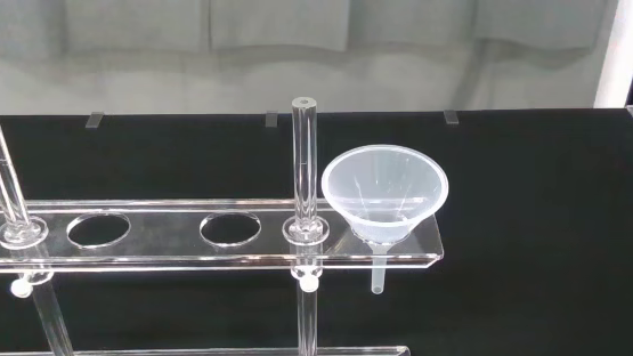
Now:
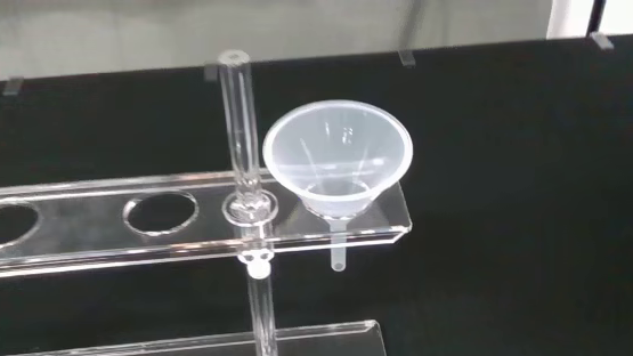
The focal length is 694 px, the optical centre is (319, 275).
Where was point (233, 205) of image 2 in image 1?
[291, 227]
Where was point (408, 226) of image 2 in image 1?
[441, 254]
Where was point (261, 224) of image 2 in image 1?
[314, 244]
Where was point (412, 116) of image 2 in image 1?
[455, 169]
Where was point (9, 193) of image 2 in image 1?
[104, 205]
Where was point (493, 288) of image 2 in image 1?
[518, 326]
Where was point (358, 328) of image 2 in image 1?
[390, 352]
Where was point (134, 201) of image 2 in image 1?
[207, 218]
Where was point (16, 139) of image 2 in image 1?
[97, 168]
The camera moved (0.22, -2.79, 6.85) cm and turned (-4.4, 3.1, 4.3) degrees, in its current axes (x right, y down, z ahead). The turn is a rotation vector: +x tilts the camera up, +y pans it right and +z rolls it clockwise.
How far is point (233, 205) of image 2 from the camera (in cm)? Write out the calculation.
Match in image 1: (291, 227)
Lens distortion: small
Corrected for the turn = (291, 227) rotated by (4.4, -3.1, -4.3) degrees = (247, 176)
Parallax in y = 176 - 205 = -29 px
Pixels from centre = 176 - 275 = -99 px
Depth = (focal length * move down - pixels from centre * move ahead) / parallax = (694 * (-2.79) - (-99) * 6.85) / (-29) = (-1936.26 - (-678.15)) / (-29) = -1258.11 / (-29) = 43.4 cm
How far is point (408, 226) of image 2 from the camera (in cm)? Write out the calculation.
Match in image 1: (441, 254)
Lens distortion: small
Corrected for the turn = (441, 254) rotated by (4.4, -3.1, -4.3) degrees = (399, 193)
Parallax in y = 193 - 226 = -33 px
Pixels from centre = 193 - 275 = -82 px
Depth = (focal length * move down - pixels from centre * move ahead) / parallax = (694 * (-2.79) - (-82) * 6.85) / (-33) = (-1936.26 - (-561.7)) / (-33) = -1374.56 / (-33) = 41.7 cm
